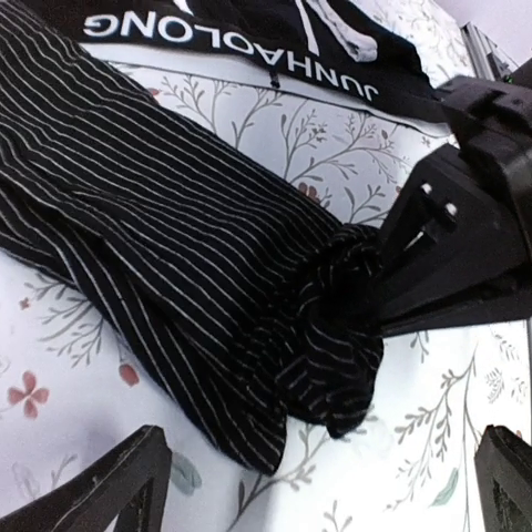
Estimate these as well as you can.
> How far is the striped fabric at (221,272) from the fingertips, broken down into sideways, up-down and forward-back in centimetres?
3.6 cm left, 2.8 cm up, 5.3 cm forward
